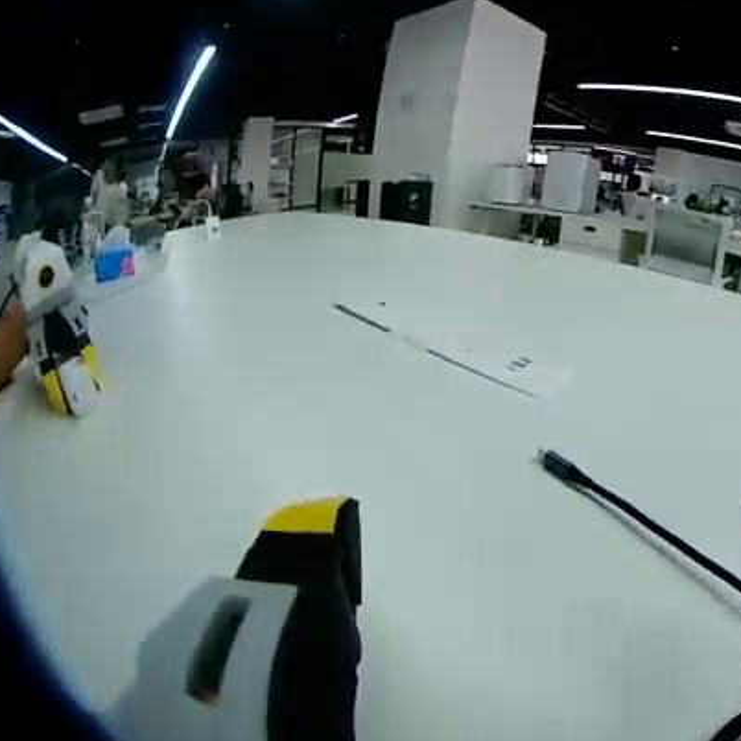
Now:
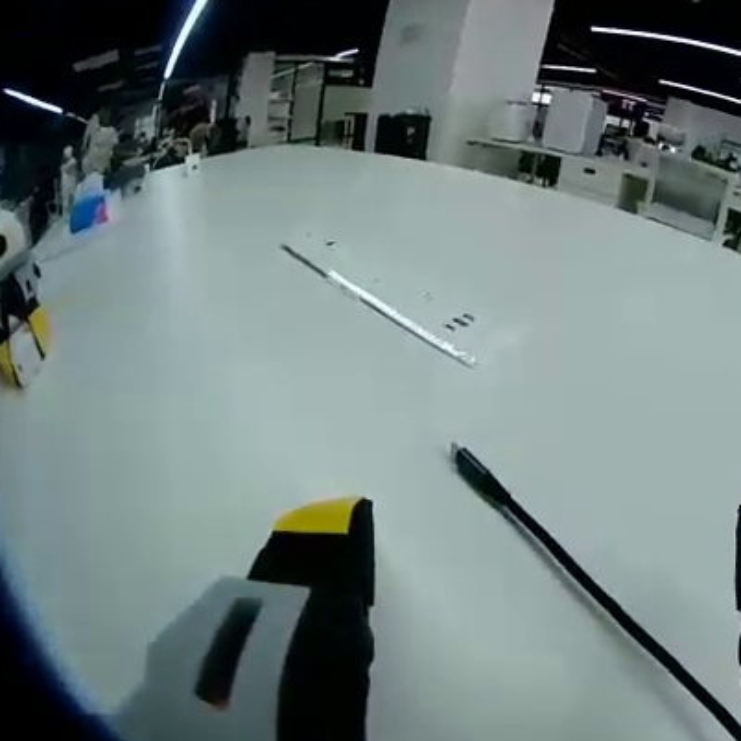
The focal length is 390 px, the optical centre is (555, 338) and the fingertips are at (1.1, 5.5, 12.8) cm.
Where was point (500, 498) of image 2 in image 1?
[583, 482]
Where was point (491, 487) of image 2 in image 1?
[574, 475]
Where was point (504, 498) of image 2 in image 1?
[586, 482]
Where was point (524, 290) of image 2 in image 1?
[562, 337]
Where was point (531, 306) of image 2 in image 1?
[572, 350]
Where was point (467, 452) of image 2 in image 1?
[553, 453]
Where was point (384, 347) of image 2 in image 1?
[450, 388]
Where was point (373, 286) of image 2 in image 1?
[428, 337]
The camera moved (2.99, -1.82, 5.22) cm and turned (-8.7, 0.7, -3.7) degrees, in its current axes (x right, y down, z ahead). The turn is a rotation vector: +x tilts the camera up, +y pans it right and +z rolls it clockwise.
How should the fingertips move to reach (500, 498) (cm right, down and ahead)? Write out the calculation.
Match in image 1: (583, 482)
Lens distortion: small
With the camera's turn undone = (583, 482) rotated by (8.7, -0.7, 3.7) degrees = (570, 419)
Disparity in y = 419 - 498 = -79 px
Pixels from centre = 419 - 338 = 81 px
Depth = (focal length * move down - pixels from centre * move ahead) / disparity = (390 * (-1.82) - 81 * 5.22) / (-79) = (-709.8 - 422.82) / (-79) = -1132.62 / (-79) = 14.3 cm
Right of the camera ≈ -2.2 cm
Down from the camera ≈ 6.3 cm
From the fingertips = (right, down, depth) - fingertips = (-2.2, 6.3, 14.3) - (1.1, 5.5, 12.8) = (-3.3, 0.8, 1.5) cm
Between the fingers? no
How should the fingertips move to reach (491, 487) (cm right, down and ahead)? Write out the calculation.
Match in image 1: (574, 475)
Lens distortion: small
With the camera's turn undone = (574, 475) rotated by (8.7, -0.7, 3.7) degrees = (562, 412)
Disparity in y = 412 - 487 = -75 px
Pixels from centre = 412 - 338 = 74 px
Depth = (focal length * move down - pixels from centre * move ahead) / disparity = (390 * (-1.82) - 74 * 5.22) / (-75) = (-709.8 - 386.28) / (-75) = -1096.08 / (-75) = 14.6 cm
Right of the camera ≈ -2.6 cm
Down from the camera ≈ 6.0 cm
From the fingertips = (right, down, depth) - fingertips = (-2.6, 6.0, 14.6) - (1.1, 5.5, 12.8) = (-3.7, 0.5, 1.8) cm
Between the fingers? no
